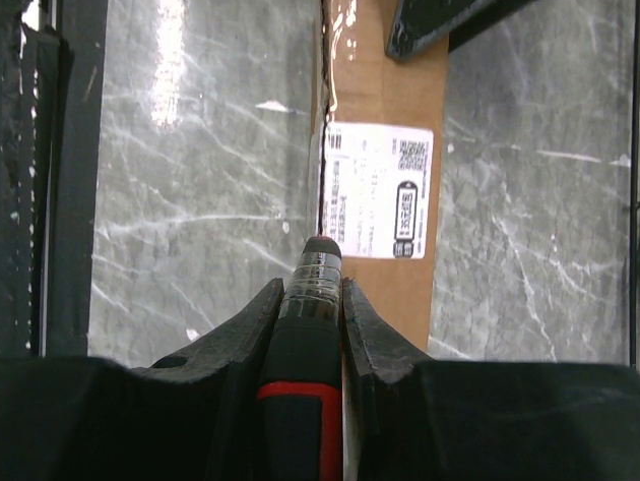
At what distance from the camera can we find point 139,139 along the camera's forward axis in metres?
0.28

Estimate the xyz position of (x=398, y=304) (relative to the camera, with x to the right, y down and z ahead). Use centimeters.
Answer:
(4.6, 3.8, 23.4)

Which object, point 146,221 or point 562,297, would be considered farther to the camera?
point 562,297

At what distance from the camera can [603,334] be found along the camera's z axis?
357 mm

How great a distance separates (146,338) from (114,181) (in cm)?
11.5

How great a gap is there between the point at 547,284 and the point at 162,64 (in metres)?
0.35

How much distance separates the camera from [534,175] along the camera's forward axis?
32.5cm

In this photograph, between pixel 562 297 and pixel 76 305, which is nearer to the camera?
pixel 76 305

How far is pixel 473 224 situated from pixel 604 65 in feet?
0.56

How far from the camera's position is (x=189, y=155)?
0.28m

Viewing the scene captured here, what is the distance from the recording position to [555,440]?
3.0cm

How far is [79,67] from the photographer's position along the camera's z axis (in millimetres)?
269

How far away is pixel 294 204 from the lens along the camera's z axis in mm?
298

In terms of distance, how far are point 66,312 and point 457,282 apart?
0.982 feet

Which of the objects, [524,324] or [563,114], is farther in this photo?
[524,324]

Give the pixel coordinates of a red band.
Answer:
[299,388]

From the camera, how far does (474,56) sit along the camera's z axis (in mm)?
304

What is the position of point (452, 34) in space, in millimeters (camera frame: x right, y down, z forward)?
(84, -131, 250)
